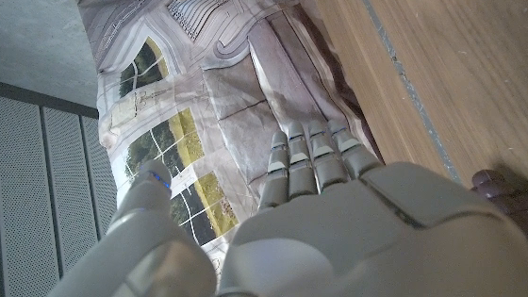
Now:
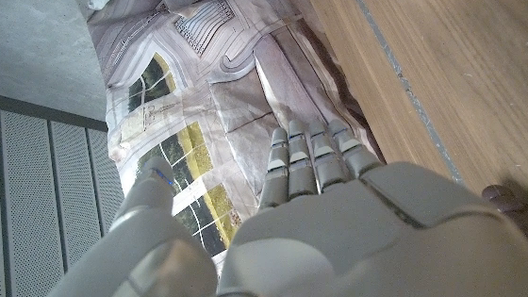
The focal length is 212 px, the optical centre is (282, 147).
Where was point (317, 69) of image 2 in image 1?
[312, 56]
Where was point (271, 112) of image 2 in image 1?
[264, 100]
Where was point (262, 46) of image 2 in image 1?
[257, 32]
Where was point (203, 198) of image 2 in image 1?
[193, 186]
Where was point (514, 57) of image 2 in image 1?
[510, 27]
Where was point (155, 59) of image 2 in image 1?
[147, 44]
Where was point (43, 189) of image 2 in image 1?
[35, 175]
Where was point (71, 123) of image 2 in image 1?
[64, 109]
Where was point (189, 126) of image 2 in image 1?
[180, 113]
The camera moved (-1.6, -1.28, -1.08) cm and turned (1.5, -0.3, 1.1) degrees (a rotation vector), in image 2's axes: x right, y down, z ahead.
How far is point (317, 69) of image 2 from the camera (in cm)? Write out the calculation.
Same point in image 1: (312, 56)
Lens distortion: small, but non-square pixels can throw off triangulation
Depth by eye ≈ 59.6 cm
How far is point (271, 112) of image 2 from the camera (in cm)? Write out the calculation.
Same point in image 1: (264, 100)
Lens distortion: small
Without the rotation = (264, 100) rotated by (-1.5, 0.3, -1.1) degrees = (264, 106)
Disparity in x = 264 − 271 = -7 px, too small to triangulate
Depth by eye ≈ 61.2 cm
